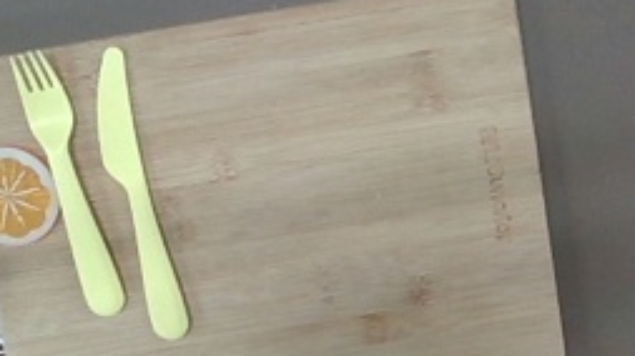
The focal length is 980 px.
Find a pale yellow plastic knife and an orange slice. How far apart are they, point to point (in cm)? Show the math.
Pale yellow plastic knife: at (119, 144), depth: about 55.1 cm
Orange slice: at (8, 201), depth: about 55.4 cm
Gap across the image: about 7.2 cm
Depth gap = 55.4 - 55.1 = 0.3 cm
Straight-line distance = sqrt(gap across the image^2 + depth gap^2) = sqrt(7.2^2 + 0.3^2) = 7.2 cm
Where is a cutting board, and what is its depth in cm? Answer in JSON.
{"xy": [342, 164], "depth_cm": 56.0}
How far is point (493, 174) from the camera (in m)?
0.564
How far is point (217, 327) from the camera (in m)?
0.574
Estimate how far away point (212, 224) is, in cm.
56.3
